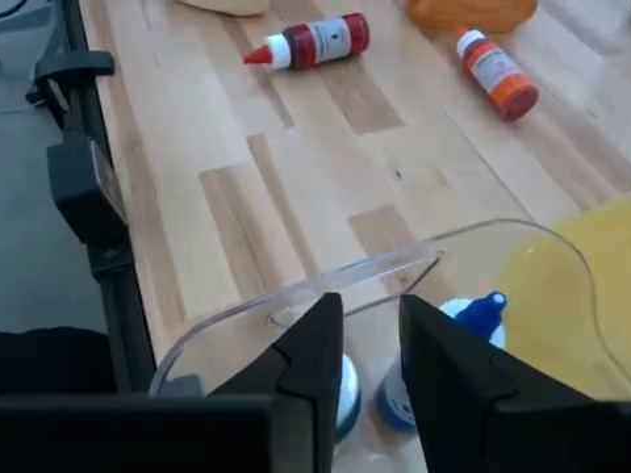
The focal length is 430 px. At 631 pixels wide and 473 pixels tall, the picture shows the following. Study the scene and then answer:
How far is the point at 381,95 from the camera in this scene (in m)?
0.38

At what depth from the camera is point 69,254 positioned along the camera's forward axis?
1227 mm

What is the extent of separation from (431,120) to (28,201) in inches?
53.52

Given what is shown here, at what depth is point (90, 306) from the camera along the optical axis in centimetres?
114.1

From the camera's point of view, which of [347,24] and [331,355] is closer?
[331,355]

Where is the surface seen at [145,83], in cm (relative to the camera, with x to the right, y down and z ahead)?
(-14.5, -13.1, 37.1)

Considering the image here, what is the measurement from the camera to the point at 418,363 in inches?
3.44

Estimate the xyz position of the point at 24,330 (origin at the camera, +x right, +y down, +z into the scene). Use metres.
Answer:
(-0.733, 0.237, 1.096)

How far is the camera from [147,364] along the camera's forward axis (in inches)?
9.30

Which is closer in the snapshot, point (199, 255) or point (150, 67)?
point (199, 255)

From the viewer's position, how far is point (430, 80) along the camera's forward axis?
0.40 m

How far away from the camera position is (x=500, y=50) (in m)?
0.38

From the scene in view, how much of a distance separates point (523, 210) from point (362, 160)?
0.13m

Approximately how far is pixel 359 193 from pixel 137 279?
161mm

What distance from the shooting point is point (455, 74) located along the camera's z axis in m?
0.41

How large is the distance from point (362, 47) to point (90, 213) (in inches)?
11.20

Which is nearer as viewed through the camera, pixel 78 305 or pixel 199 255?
pixel 199 255

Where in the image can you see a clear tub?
[345, 281]
